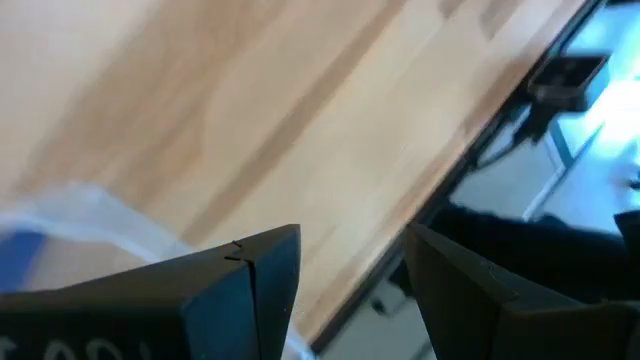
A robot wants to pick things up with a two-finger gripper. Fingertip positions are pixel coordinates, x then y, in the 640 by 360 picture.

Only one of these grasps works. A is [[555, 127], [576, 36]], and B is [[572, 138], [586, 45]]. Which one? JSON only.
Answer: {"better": "A", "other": "slips"}

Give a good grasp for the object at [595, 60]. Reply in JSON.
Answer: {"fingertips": [[547, 135], [557, 35]]}

